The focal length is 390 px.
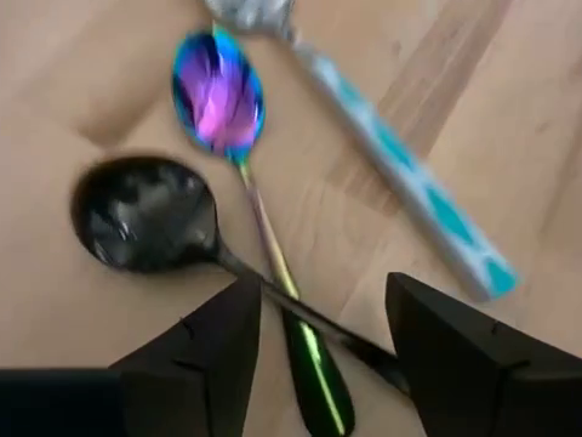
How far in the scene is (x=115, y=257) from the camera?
113 millimetres

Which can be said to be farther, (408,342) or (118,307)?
(118,307)

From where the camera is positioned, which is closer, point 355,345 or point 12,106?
point 355,345

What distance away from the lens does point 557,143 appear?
0.481 feet

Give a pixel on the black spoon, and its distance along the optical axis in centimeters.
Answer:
(142, 219), 11.6 centimeters

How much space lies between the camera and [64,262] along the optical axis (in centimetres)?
12.1

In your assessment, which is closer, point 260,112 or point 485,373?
point 485,373

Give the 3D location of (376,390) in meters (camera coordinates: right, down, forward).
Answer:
(0.025, 0.050, 0.113)

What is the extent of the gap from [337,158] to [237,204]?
0.039 m

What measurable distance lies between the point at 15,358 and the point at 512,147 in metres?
0.177

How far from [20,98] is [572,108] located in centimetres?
20.8

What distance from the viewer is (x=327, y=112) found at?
5.73 inches

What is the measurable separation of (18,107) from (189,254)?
89 mm

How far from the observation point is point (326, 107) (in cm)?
14.6

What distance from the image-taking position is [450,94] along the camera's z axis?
15.2 cm

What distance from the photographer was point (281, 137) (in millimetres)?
141

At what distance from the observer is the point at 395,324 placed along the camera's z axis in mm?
99

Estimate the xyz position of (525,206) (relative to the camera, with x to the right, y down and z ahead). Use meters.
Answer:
(0.081, -0.004, 0.137)
